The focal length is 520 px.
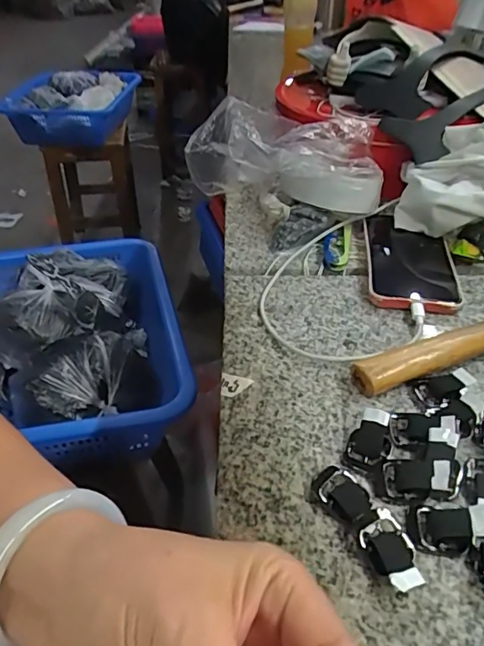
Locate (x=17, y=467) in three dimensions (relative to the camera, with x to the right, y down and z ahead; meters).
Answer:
(-0.114, 0.073, 0.263)

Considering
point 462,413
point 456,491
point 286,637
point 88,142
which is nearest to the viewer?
point 286,637

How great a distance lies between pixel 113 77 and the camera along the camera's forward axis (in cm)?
181.1

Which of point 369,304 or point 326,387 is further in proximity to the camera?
point 369,304

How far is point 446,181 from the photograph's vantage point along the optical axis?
0.497 metres

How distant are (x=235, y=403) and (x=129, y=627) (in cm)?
19.3

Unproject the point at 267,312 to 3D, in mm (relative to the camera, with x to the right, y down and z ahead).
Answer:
(21, -9, 424)

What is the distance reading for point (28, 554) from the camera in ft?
0.669

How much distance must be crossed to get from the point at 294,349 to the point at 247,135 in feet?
0.765

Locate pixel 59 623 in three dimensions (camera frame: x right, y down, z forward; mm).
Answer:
(-64, 105, 184)

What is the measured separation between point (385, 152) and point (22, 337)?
1.629 ft

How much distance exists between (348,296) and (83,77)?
1.641 m

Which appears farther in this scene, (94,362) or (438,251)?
(94,362)

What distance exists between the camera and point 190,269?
166.2cm

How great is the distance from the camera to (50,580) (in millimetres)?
193

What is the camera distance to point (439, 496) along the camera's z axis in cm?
29.1

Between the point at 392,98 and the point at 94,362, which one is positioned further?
the point at 94,362

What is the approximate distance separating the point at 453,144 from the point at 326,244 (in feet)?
0.541

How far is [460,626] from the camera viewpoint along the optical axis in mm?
245

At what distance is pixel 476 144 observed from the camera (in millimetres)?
490

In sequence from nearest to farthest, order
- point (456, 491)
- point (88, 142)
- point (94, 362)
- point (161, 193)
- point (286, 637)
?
point (286, 637) < point (456, 491) < point (94, 362) < point (88, 142) < point (161, 193)

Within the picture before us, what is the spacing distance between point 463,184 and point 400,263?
0.308 ft

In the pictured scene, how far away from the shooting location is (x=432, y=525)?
280 millimetres
